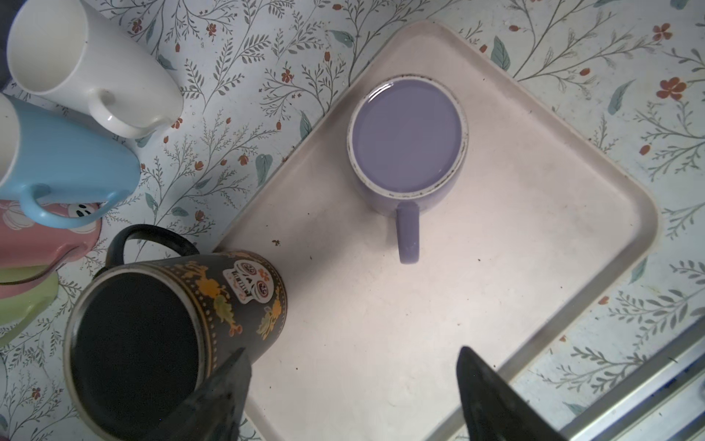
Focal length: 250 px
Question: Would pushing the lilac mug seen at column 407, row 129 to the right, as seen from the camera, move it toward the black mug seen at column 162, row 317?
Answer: no

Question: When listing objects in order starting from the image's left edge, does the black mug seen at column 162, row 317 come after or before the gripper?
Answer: before

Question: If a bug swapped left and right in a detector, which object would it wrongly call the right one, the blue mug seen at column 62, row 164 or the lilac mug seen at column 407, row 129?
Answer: the blue mug

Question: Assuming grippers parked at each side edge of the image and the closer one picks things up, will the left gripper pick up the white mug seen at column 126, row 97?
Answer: yes

